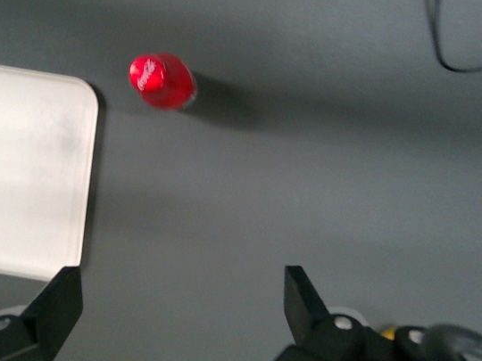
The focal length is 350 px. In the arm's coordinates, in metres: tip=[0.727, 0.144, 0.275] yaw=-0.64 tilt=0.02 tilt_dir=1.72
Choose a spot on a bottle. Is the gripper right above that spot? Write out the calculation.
Bottle: at (165, 83)
Spot straight below the gripper: (196, 173)
Gap right in the image ~ -0.016 m
Gap up in the image ~ 0.094 m
Image right, in the arm's axes = (cos(yaw), sin(yaw)) = (cos(-0.64), sin(-0.64)) = (0.802, -0.597)
Image up, in the arm's axes = (-sin(yaw), cos(yaw)) = (0.597, 0.802)
Move = gap right * image right + gap up * image up = -0.016 * (0.802, -0.597) + 0.094 * (0.597, 0.802) = (0.043, 0.085) m
New position = tip + move = (0.727, 0.144) + (0.043, 0.085) = (0.770, 0.229) m
Length of the move = sqrt(0.043**2 + 0.085**2) = 0.095 m
Lined up (within 0.02 m)? 0.095 >= 0.02, so no
